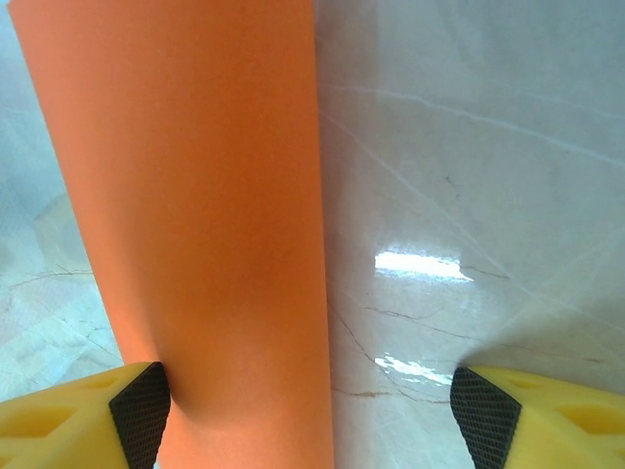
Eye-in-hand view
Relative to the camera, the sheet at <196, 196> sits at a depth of 0.074 m.
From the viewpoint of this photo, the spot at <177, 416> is 0.104 m away.
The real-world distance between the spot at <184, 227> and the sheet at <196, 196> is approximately 0.008 m.
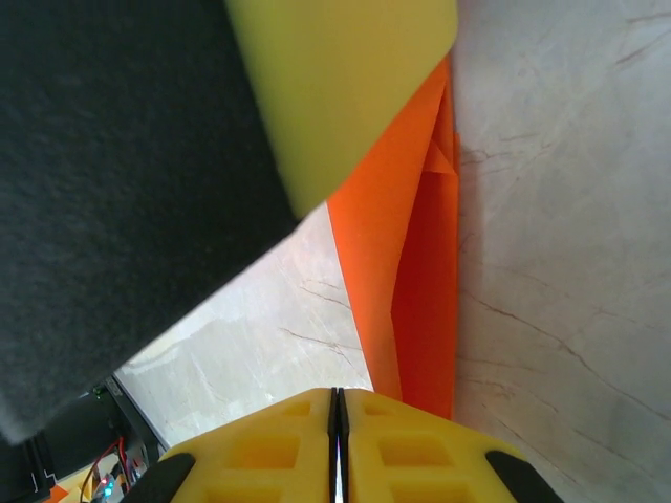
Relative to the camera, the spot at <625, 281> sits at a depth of 0.063 m.
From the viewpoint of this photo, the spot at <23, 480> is 0.330 m away.
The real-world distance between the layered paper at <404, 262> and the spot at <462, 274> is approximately 0.013 m.
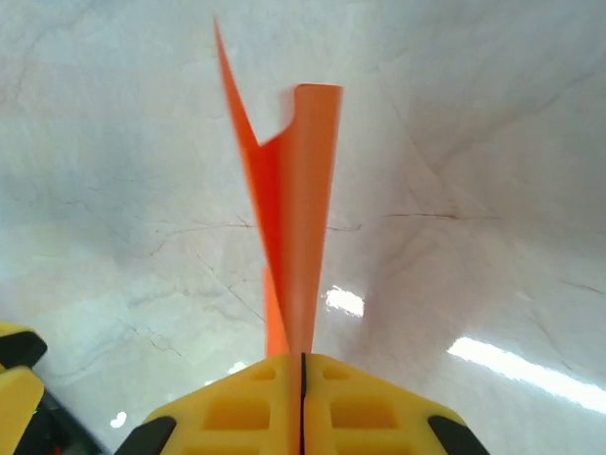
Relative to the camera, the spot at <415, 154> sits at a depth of 0.135 m.
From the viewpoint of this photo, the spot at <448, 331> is 0.141 m away.
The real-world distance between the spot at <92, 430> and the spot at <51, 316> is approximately 0.119 m.
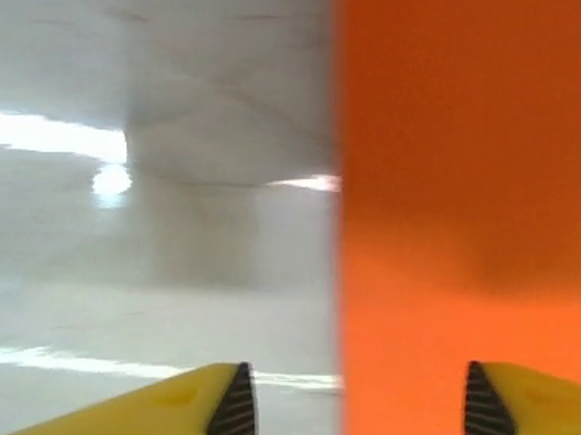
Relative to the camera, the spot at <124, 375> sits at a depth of 0.121 m.
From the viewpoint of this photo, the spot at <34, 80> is 0.089 m away.
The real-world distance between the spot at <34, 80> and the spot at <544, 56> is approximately 0.073 m.
